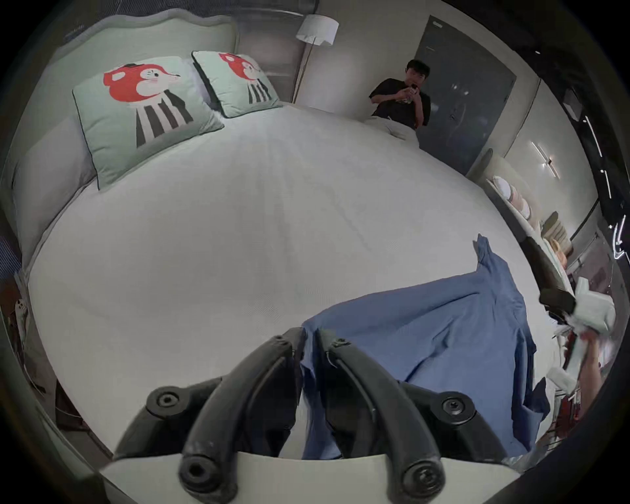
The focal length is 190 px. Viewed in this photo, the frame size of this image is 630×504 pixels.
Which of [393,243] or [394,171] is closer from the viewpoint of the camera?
[393,243]

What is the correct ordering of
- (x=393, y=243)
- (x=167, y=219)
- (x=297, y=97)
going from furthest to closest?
1. (x=297, y=97)
2. (x=393, y=243)
3. (x=167, y=219)

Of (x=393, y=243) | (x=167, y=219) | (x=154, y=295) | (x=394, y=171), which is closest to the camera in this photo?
(x=154, y=295)

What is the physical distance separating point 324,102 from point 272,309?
108.97 inches

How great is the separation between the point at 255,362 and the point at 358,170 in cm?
47.3

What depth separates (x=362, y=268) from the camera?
9.73 inches

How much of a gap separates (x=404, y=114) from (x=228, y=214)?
164.4 centimetres

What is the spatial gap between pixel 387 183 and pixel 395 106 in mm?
1343

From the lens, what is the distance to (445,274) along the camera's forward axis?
28.1 cm

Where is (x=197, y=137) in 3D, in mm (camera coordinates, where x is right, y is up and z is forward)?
(-346, 335, 406)

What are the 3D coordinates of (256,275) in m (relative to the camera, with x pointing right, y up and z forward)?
(-0.068, -0.027, 0.206)

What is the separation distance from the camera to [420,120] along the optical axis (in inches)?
46.98

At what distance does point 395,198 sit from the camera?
0.400 meters

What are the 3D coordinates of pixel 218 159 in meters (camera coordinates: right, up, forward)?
(-0.214, 0.202, 0.344)

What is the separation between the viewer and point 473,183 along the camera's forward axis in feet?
3.130

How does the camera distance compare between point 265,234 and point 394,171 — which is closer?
point 265,234

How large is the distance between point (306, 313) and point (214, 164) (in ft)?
1.152

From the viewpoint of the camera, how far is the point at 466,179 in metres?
0.919

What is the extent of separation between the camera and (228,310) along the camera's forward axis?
174 mm

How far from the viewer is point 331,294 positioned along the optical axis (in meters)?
0.213

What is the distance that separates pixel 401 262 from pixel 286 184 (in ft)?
0.797

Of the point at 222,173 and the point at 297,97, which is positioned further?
the point at 297,97

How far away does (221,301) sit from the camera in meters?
0.177
